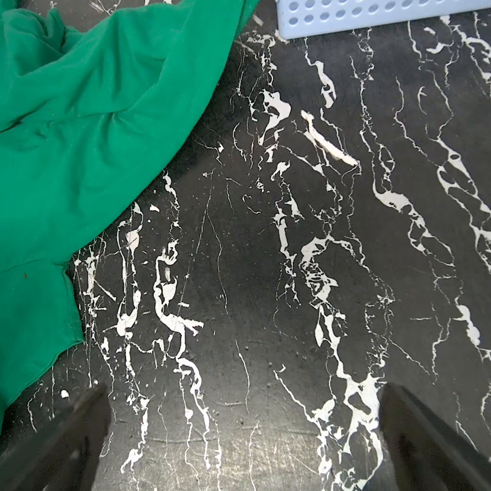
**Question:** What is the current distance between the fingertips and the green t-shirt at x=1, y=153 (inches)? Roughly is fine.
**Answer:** 14 inches.

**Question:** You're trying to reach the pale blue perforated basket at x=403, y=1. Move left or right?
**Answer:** Right.

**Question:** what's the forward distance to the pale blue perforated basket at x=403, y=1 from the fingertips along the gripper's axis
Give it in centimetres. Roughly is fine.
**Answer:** 27 centimetres.

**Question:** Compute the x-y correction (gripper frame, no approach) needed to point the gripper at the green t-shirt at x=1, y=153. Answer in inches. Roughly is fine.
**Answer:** 10 inches to the left; 1 inch up.

